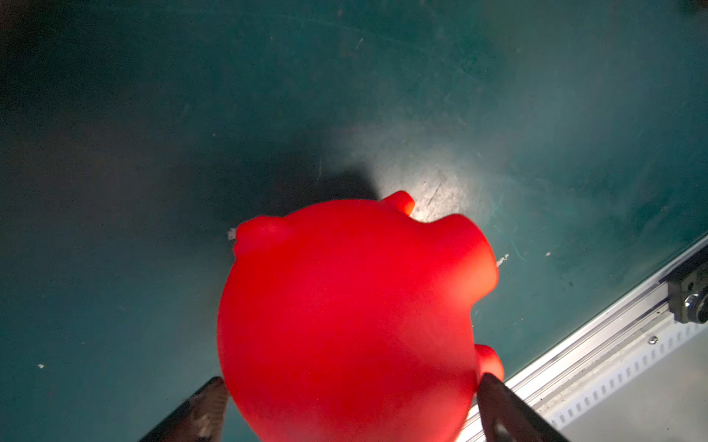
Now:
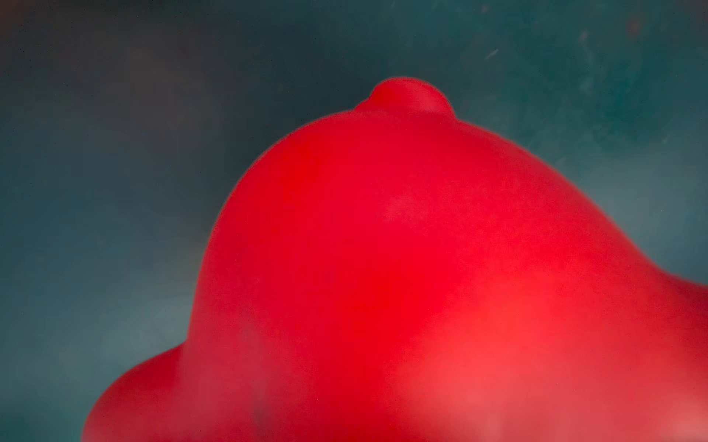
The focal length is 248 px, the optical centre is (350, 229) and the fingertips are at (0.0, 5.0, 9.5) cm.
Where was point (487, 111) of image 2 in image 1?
[375, 84]
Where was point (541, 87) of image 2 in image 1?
[407, 49]
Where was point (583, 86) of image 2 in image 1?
[438, 35]
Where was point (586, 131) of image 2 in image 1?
[456, 67]
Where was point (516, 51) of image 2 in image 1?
[377, 32]
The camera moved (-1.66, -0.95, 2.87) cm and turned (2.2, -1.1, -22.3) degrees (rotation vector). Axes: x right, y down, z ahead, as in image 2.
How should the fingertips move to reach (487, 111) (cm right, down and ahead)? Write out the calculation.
Same point in image 1: (375, 84)
Lens distortion: small
Without the rotation = (375, 84) rotated by (-2.2, 1.1, 22.3) degrees = (430, 116)
Disparity in x = 430 - 487 = -57 px
Pixels from centre = 430 - 350 = 80 px
Depth = (focal length * move right - pixels from centre * move ahead) / disparity = (248 * (-1.66) - 80 * 2.87) / (-57) = (-411.68 - 229.6) / (-57) = -641.28 / (-57) = 11.3 cm
Right of the camera ~ 6.2 cm
Down from the camera ~ -5.1 cm
From the fingertips = (right, down, depth) - fingertips = (6.2, -5.1, 11.3) - (0.0, 5.0, 9.5) = (6.2, -10.1, 1.8) cm
Between the fingers? no
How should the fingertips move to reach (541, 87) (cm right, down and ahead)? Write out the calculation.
Same point in image 1: (407, 49)
Lens distortion: small
Without the rotation = (407, 49) rotated by (-2.2, 1.1, 22.3) degrees = (472, 97)
Disparity in x = 472 - 541 = -69 px
Pixels from centre = 472 - 350 = 122 px
Depth = (focal length * move right - pixels from centre * move ahead) / disparity = (248 * (-1.66) - 122 * 2.87) / (-69) = (-411.68 - 350.14) / (-69) = -761.82 / (-69) = 11.0 cm
Right of the camera ~ 8.5 cm
Down from the camera ~ -6.0 cm
From the fingertips = (right, down, depth) - fingertips = (8.5, -6.0, 11.0) - (0.0, 5.0, 9.5) = (8.5, -11.0, 1.5) cm
Between the fingers? no
